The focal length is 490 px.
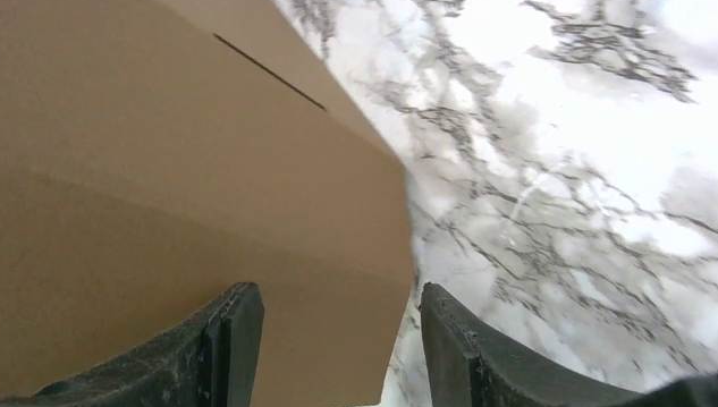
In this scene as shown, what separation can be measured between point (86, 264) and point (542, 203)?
17.9 cm

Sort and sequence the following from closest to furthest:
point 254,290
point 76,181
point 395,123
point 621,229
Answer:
1. point 76,181
2. point 254,290
3. point 621,229
4. point 395,123

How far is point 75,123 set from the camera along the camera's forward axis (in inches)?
4.28

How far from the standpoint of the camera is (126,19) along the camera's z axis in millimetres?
133

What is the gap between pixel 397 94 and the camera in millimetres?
278

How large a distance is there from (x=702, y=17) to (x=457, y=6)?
11.5 centimetres

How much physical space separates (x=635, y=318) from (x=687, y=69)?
0.332 feet

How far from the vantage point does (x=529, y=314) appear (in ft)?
0.677

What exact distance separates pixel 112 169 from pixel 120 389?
59 millimetres

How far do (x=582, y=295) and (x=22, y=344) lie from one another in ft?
0.615

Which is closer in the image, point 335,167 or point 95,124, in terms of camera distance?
point 95,124

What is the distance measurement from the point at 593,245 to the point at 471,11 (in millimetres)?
140

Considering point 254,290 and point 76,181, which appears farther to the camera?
point 254,290

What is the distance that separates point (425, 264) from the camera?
240 mm

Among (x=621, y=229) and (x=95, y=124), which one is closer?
(x=95, y=124)

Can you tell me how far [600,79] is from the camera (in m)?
0.217

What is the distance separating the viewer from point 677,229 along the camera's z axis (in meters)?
0.184

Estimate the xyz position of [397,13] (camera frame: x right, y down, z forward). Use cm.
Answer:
(2.3, -11.1, 29.5)

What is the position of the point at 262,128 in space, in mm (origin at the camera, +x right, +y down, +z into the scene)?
(-31, -24, 161)

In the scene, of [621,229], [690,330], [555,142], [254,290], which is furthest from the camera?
[555,142]

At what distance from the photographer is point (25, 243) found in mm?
96

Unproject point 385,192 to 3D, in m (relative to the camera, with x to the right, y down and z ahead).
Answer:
(0.012, -0.005, 0.231)

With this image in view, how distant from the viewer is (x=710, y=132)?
0.187 metres
